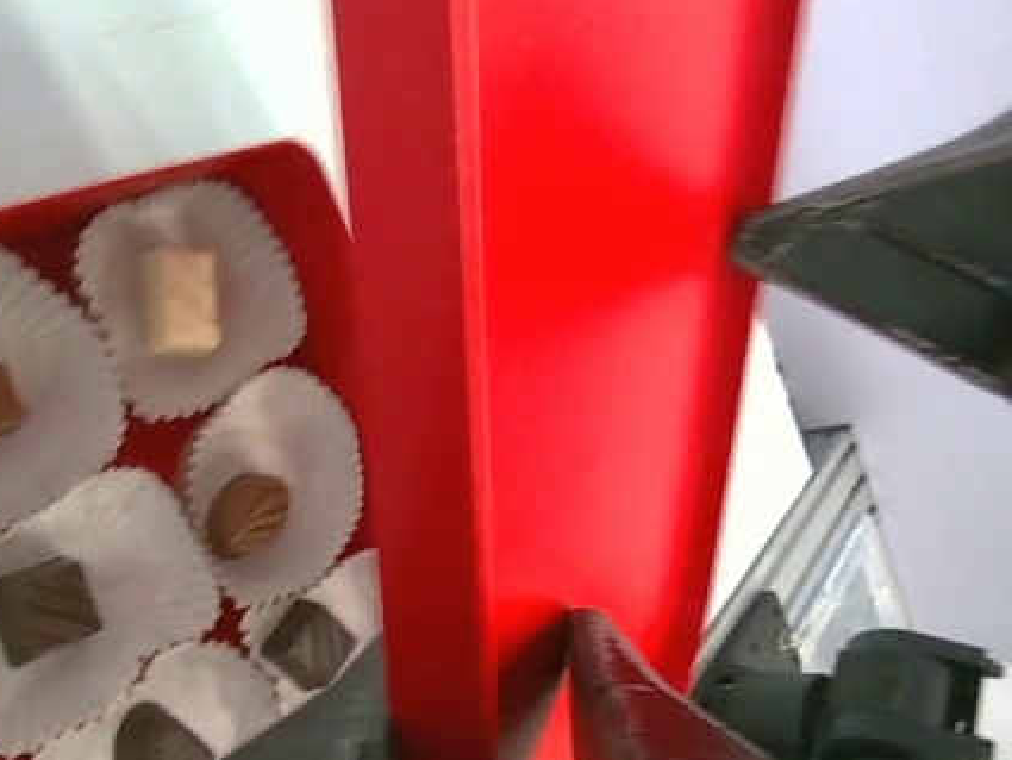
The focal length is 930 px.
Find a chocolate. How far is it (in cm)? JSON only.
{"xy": [39, 606], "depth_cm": 27.3}
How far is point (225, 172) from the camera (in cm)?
30.9
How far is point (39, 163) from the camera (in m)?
0.30
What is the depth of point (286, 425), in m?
0.35
